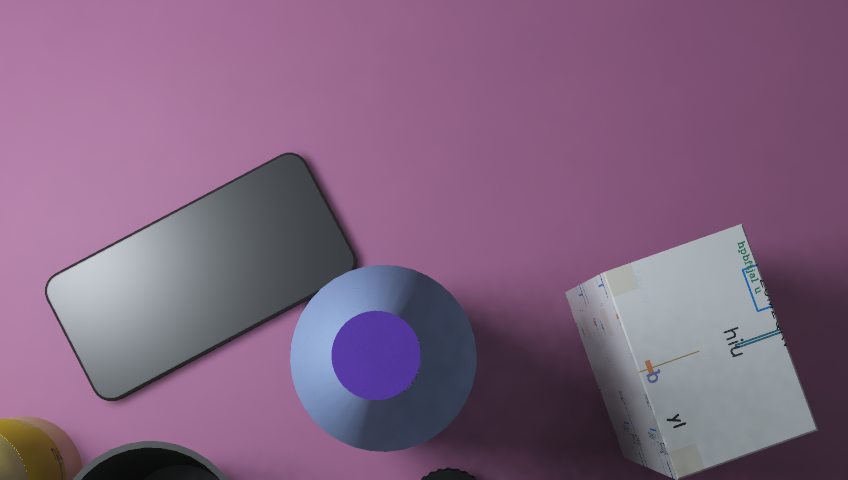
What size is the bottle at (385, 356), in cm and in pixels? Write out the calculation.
Real span ≈ 7.5 cm
Endpoints: (300, 399), (466, 316)
Span in pixels = sqrt((466 - 300)^2 + (399 - 316)^2) = 186 px
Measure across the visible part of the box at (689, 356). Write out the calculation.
Real span ≈ 9.0 cm
Endpoints: (653, 255), (727, 461)
Span in pixels = sqrt((727 - 653)^2 + (461 - 255)^2) = 219 px
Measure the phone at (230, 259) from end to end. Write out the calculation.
Real span ≈ 15.2 cm
Endpoints: (70, 345), (330, 207)
Span in pixels = sqrt((330 - 70)^2 + (345 - 207)^2) = 294 px
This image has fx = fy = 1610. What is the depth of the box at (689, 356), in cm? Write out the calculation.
Distance from the camera = focal length * real span / span in pixels = 1610 * 9.0 / 219 = 66.2 cm
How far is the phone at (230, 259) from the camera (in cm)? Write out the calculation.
Distance from the camera = focal length * real span / span in pixels = 1610 * 15.2 / 294 = 83.2 cm
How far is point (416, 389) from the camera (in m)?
0.608
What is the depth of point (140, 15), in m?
0.854
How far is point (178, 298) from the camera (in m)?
0.834
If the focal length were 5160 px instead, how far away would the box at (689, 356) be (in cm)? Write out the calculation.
Distance from the camera = focal length * real span / span in pixels = 5160 * 9.0 / 219 = 212.1 cm
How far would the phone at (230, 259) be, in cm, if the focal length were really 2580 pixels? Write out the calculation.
Distance from the camera = focal length * real span / span in pixels = 2580 * 15.2 / 294 = 133.4 cm
